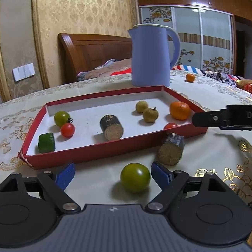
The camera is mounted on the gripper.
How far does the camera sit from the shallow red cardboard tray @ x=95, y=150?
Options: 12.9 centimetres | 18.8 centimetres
18.8 centimetres
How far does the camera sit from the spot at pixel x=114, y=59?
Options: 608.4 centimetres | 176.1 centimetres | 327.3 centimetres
176.1 centimetres
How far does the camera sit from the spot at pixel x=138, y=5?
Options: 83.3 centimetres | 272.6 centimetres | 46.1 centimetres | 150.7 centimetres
272.6 centimetres
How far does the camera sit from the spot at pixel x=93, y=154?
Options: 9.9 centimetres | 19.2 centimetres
19.2 centimetres
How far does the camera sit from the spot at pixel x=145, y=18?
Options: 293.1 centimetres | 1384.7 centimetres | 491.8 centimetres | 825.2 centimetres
293.1 centimetres
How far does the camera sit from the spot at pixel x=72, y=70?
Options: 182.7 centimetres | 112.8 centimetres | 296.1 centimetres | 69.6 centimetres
112.8 centimetres
